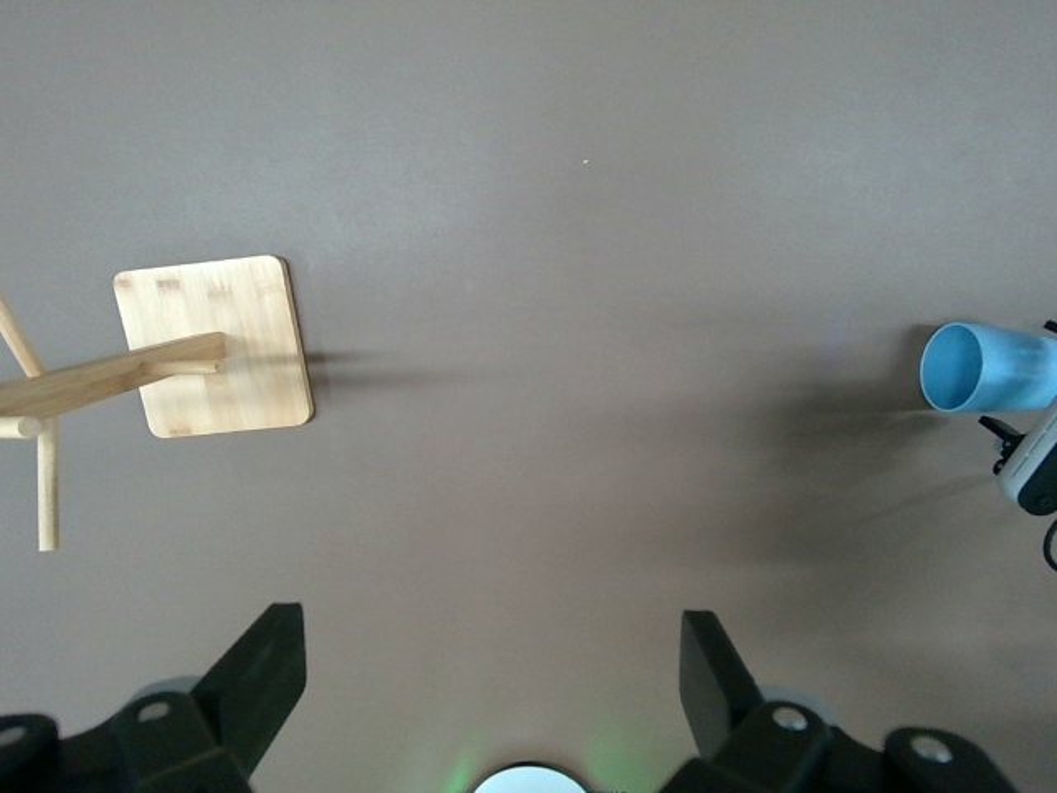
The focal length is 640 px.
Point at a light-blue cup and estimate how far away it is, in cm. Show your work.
Location: (978, 367)
Edges: (988, 326), (988, 410)
Span in the image = 410 − 326 = 84 px
Actual span ≈ 7.1 cm
Depth = focal length × actual span ÷ span in the image = 640 × 7.1 ÷ 84 = 54.1 cm
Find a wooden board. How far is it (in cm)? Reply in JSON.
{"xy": [240, 298], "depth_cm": 58.6}
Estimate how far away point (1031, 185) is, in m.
0.560
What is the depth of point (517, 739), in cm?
70.1
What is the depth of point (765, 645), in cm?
66.8
